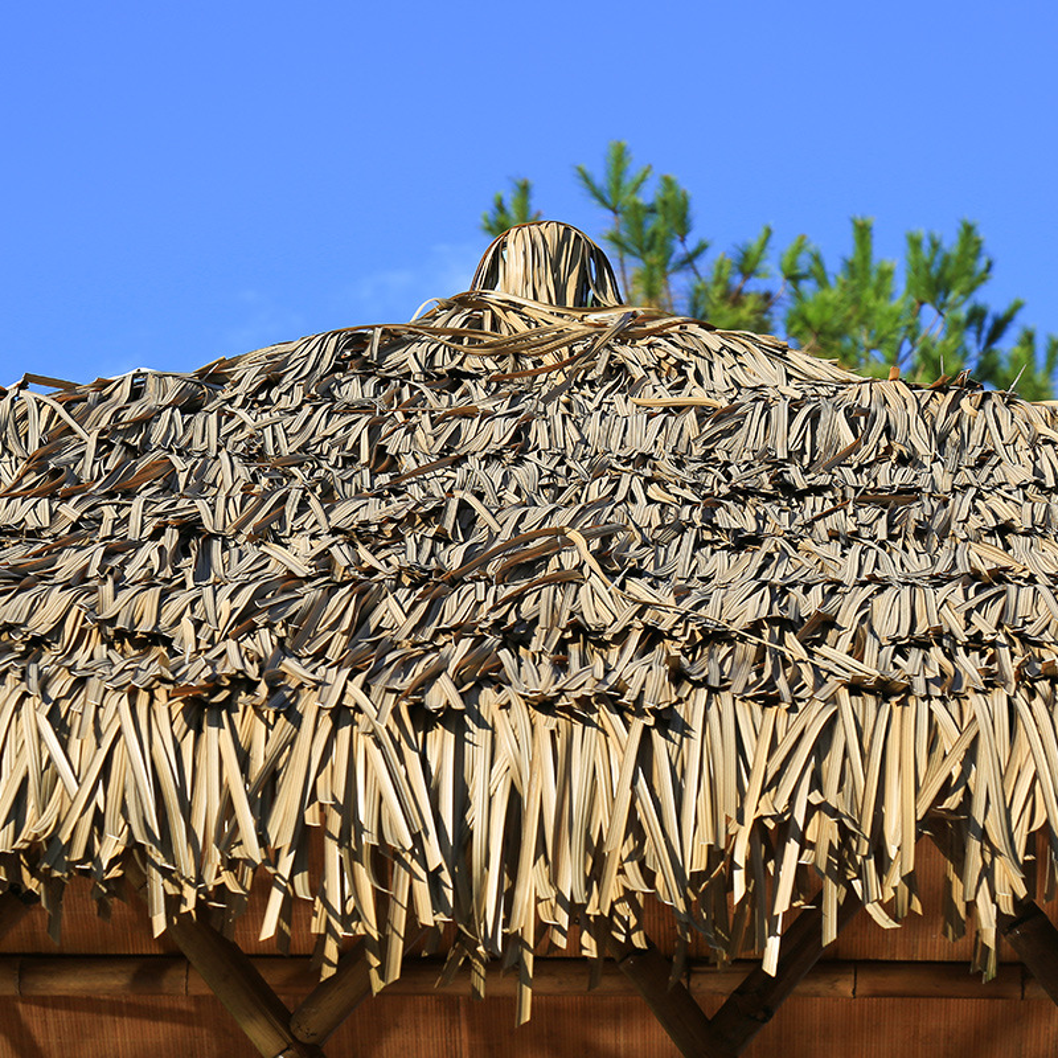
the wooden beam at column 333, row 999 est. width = 0.3 ft
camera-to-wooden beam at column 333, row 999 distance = 13.4 ft
